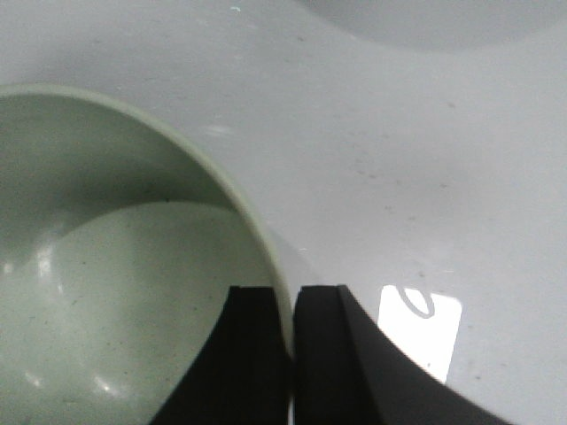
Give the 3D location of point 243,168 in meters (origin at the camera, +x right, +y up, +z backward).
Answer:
(-0.016, 0.014, -0.182)

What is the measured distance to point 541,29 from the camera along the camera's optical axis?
0.533 feet

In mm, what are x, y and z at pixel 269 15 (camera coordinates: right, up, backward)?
(-4, 74, -174)

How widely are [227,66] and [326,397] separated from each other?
0.452ft

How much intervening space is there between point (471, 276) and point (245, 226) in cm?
9.2

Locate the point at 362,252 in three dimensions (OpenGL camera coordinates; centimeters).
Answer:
(3.4, -2.1, -18.0)

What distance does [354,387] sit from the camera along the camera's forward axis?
0.080m

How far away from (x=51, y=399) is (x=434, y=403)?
13.7 centimetres

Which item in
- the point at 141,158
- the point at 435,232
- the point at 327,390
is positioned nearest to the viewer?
the point at 327,390

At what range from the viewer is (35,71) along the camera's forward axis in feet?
0.617

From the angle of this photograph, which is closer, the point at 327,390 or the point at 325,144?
the point at 327,390

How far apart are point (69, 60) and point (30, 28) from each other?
22 mm

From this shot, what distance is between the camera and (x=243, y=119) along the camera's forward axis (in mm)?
180

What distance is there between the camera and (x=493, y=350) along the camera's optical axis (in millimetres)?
177

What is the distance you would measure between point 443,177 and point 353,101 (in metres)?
0.046

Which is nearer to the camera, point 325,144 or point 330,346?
point 330,346

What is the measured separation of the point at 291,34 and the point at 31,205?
0.115 meters

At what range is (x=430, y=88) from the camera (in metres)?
0.170

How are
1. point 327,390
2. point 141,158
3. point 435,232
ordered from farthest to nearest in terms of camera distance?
point 435,232 > point 141,158 > point 327,390

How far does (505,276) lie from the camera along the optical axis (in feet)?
0.570

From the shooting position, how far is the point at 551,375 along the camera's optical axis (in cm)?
17.6

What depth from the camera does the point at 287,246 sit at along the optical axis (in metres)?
0.183

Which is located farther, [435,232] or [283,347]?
[435,232]
